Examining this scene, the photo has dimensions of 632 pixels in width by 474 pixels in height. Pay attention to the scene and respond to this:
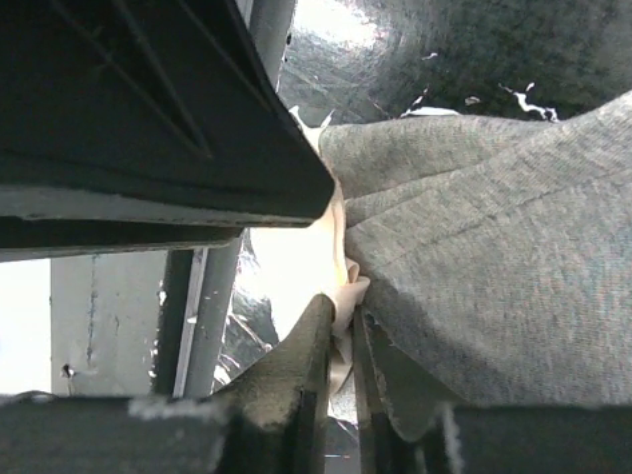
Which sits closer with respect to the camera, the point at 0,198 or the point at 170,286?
the point at 0,198

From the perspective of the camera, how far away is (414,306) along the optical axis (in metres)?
0.128

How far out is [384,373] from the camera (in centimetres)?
9.2

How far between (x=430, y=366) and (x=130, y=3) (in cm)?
8.0

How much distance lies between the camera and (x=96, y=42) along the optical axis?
0.081m

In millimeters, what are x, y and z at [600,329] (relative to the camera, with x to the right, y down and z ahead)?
(56, 18, 98)

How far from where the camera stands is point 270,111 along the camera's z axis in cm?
10.9

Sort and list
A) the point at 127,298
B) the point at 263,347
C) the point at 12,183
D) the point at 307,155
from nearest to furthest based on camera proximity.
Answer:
the point at 12,183 → the point at 307,155 → the point at 263,347 → the point at 127,298

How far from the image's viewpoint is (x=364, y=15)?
0.449ft

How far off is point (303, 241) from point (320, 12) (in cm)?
6.4

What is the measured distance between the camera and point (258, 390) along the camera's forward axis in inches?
3.35

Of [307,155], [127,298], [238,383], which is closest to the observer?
[238,383]

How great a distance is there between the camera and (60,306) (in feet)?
1.095

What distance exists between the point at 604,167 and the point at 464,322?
0.046 m

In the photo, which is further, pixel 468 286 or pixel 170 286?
pixel 170 286

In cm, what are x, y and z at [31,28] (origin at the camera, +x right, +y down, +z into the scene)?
(-3.9, -2.8, 7.3)

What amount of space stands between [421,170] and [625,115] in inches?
1.89

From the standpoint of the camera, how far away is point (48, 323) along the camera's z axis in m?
0.361

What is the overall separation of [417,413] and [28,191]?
0.196 feet

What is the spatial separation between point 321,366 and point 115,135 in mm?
57

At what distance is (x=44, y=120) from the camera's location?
0.072m

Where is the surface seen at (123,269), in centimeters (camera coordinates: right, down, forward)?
(-9.5, 1.6, 26.5)

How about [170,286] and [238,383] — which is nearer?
[238,383]
